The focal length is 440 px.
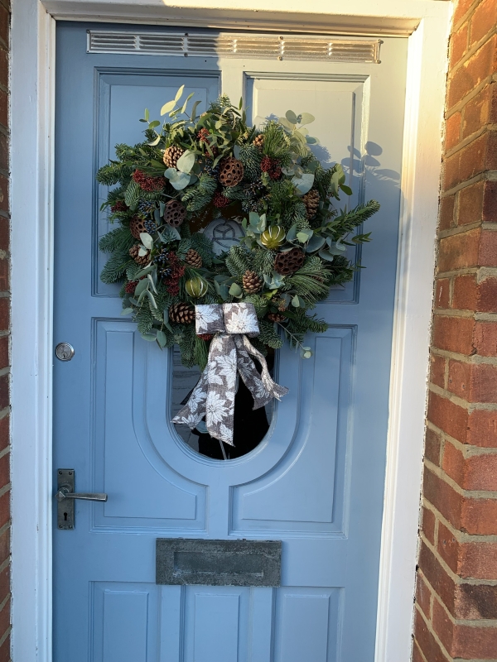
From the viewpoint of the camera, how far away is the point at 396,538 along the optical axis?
137 cm

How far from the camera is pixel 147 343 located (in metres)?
1.39

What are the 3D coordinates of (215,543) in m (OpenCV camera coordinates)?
(-0.11, 0.69, 1.41)

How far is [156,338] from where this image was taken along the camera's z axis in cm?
128

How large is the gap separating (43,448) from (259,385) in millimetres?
697

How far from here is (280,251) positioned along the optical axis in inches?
46.6

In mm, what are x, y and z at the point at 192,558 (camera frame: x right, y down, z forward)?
(-181, 735, 1417)

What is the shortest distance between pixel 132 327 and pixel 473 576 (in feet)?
3.86

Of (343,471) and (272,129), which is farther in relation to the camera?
(343,471)

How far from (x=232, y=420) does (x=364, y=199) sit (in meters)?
0.79

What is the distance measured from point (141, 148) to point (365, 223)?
0.70 m

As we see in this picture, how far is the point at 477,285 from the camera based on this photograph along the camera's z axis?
1.10 meters

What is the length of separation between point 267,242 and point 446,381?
63 centimetres

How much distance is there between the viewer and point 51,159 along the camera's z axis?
132 cm

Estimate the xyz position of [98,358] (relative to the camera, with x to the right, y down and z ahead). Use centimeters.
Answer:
(-48, 9, 140)

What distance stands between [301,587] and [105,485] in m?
0.72

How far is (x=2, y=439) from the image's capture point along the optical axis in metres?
1.28

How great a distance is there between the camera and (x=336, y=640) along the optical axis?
1.44 meters

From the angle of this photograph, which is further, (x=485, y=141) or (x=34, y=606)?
(x=34, y=606)

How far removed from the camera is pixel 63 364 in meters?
1.39

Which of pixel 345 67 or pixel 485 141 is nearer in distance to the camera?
pixel 485 141
